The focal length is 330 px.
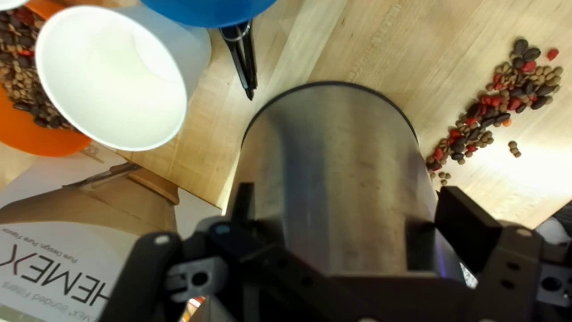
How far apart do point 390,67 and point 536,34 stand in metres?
0.095

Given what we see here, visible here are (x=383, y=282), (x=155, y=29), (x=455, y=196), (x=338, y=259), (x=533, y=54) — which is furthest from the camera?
(x=533, y=54)

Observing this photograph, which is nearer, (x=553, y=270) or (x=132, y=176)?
(x=553, y=270)

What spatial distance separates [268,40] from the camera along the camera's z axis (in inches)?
9.28

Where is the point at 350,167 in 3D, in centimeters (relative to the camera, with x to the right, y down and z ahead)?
(3.0, 0.3, 15.5)

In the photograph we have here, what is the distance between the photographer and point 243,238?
10.7 cm

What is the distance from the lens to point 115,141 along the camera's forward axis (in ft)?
0.629

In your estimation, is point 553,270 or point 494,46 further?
point 494,46

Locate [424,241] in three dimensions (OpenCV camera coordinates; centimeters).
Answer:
(5.8, 3.4, 13.8)

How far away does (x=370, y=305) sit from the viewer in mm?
82

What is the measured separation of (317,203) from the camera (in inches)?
5.46

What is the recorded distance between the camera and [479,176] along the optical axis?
0.285m

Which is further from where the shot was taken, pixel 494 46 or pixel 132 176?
pixel 132 176

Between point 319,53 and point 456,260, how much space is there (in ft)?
0.528

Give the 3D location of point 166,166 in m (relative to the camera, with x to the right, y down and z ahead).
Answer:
(-0.114, 0.005, 0.312)

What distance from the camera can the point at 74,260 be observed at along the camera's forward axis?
0.714 feet

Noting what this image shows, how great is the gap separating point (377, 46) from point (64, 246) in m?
0.254

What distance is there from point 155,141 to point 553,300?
195 millimetres

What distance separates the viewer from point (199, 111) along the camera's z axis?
27.6 centimetres

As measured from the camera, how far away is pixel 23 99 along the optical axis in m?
0.271

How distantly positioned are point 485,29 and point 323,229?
0.189m

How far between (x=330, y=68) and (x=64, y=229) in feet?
0.722

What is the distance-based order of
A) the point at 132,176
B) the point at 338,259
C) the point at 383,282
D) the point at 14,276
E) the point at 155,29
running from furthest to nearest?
1. the point at 132,176
2. the point at 14,276
3. the point at 155,29
4. the point at 338,259
5. the point at 383,282
